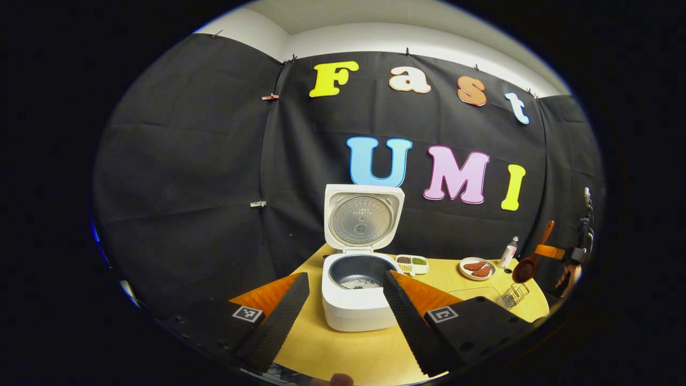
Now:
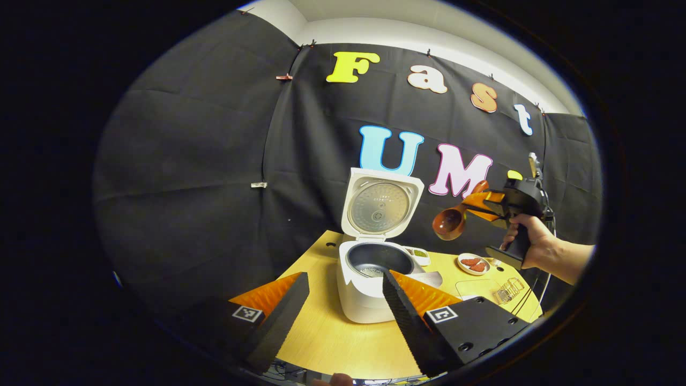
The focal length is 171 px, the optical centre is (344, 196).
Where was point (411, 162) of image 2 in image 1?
[402, 169]
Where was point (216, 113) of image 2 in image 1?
[209, 141]
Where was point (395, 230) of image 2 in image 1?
[382, 241]
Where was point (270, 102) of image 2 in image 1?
[259, 123]
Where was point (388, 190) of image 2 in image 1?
[366, 203]
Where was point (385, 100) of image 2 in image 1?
[368, 108]
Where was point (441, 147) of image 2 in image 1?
[432, 149]
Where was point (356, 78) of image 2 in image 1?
[337, 90]
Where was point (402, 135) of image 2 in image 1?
[389, 142]
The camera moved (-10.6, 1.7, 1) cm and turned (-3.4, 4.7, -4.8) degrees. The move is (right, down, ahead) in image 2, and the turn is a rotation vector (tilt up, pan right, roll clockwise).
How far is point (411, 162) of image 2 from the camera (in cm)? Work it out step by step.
In image 1: (402, 169)
Lens distortion: too large to triangulate
Depth by eye ≈ 80.0 cm
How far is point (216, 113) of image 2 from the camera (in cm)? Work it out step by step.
In image 1: (209, 141)
Lens distortion: too large to triangulate
Depth by eye ≈ 49.1 cm
